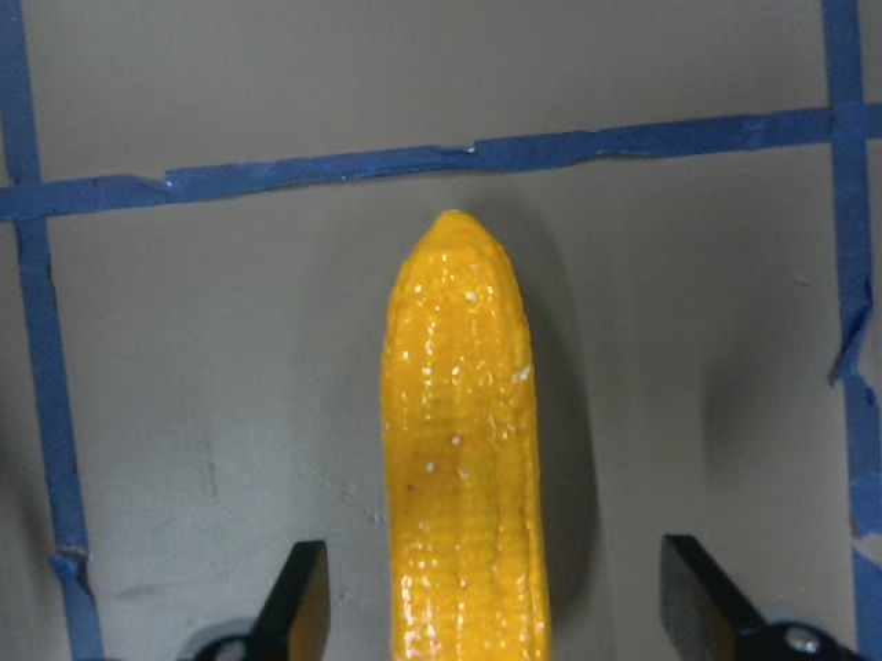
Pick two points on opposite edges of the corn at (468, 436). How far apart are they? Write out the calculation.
Actual size: about 3.6 cm
Edge pixels: (385, 440), (535, 434)
Size in pixels = sqrt((535 - 385)^2 + (440 - 434)^2) = 150 px
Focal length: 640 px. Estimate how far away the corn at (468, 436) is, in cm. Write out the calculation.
Depth = focal length * actual size / size in pixels = 640 * 3.6 / 150 = 15.4 cm
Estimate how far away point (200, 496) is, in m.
0.189
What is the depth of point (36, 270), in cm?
18.5
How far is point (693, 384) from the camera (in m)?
0.183
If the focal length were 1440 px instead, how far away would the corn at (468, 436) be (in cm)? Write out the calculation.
Depth = focal length * actual size / size in pixels = 1440 * 3.6 / 150 = 34.6 cm
